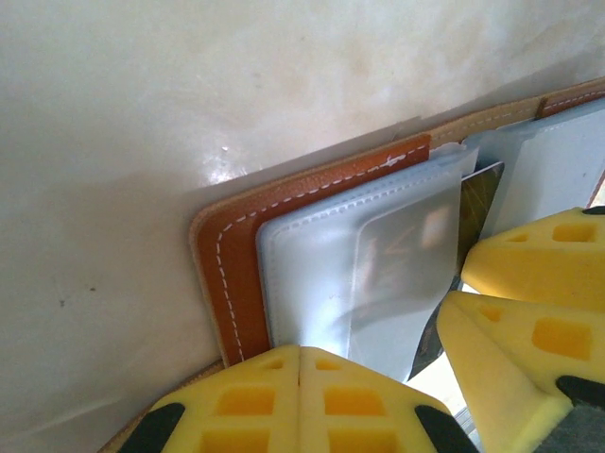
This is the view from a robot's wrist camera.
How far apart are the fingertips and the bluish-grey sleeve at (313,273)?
3.0 centimetres.
